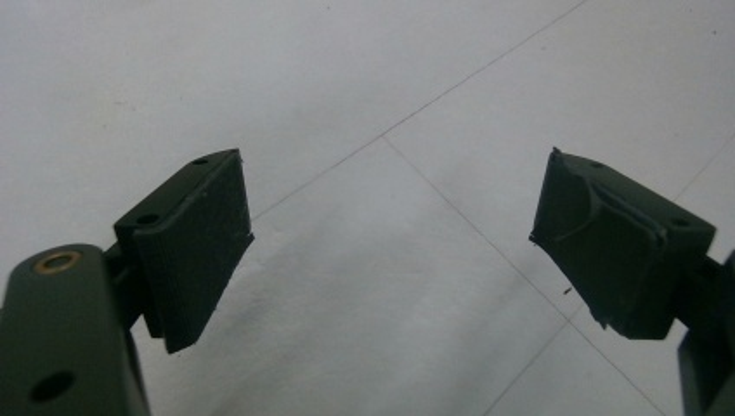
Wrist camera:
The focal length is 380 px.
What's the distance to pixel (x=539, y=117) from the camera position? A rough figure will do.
approximately 0.16 m

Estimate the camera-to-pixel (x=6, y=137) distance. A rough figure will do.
approximately 0.14 m

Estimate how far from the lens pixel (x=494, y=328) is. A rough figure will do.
approximately 0.12 m

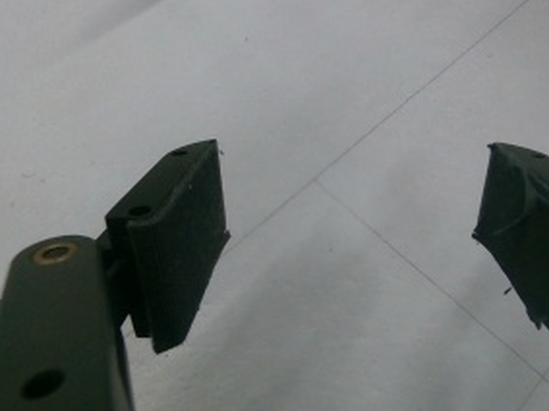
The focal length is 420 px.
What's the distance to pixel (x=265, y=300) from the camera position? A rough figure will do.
approximately 0.13 m

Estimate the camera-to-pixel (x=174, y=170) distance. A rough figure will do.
approximately 0.10 m

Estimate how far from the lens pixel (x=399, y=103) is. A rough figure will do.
approximately 0.16 m

